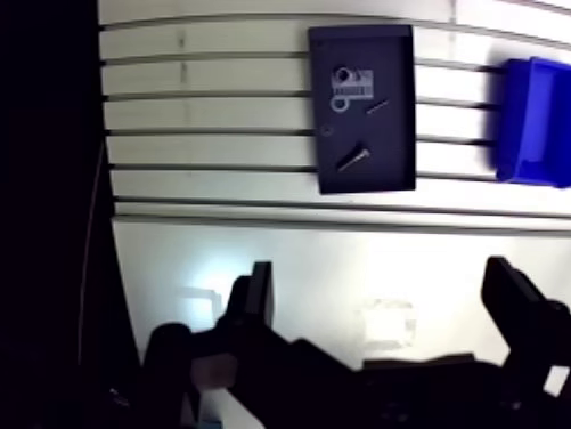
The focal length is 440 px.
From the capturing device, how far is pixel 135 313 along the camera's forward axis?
68.0 cm

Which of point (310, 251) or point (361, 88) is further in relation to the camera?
point (310, 251)

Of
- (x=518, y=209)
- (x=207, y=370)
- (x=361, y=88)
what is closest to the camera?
(x=207, y=370)

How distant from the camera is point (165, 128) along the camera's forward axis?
574 mm

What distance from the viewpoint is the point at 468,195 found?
1.867 feet

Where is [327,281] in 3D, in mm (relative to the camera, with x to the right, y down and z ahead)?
(60, 96, 624)

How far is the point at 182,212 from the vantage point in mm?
620

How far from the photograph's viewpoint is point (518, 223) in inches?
22.74

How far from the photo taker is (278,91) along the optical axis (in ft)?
1.798

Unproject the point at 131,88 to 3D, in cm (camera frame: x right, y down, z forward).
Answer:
(-21.1, -17.2, 55.5)

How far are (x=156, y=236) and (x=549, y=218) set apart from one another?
0.588 meters

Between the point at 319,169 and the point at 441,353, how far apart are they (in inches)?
14.47

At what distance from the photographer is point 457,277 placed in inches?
23.80

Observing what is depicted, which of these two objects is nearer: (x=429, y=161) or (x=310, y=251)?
(x=429, y=161)

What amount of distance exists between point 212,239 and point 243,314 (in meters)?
0.496

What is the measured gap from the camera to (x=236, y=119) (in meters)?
0.561

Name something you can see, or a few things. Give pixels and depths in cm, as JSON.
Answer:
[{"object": "thinner dark screw", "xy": [377, 106], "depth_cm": 53.0}, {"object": "shallow dark rectangular tray", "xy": [394, 154], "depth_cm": 55.4}, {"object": "dark bolt", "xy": [359, 156], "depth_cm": 54.7}, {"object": "slotted aluminium desk", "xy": [211, 124], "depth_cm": 56.7}, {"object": "open-topped blue plastic bin", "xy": [552, 113], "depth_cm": 51.2}]

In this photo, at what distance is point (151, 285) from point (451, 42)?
0.557 m
